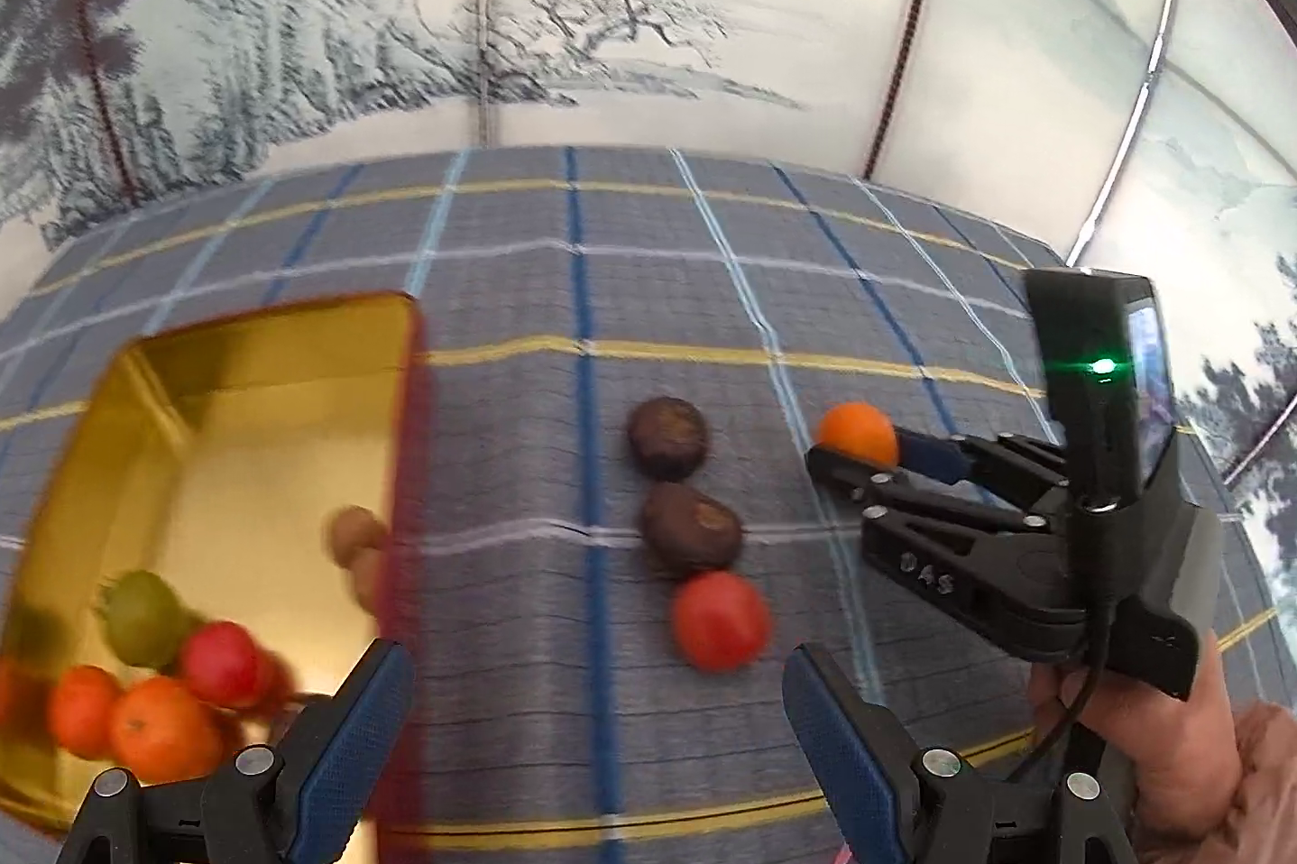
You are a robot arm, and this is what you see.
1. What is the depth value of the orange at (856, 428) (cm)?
21.5 cm from the camera.
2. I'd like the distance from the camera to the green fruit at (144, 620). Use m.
It's 0.150 m away.
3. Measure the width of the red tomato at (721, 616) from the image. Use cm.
I'd say 3.2 cm.
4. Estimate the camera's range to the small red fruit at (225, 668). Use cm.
Roughly 14.8 cm from the viewpoint.
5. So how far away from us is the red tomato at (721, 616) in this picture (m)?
Roughly 0.169 m from the viewpoint.
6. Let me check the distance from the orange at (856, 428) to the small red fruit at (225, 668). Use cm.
Around 25.8 cm.
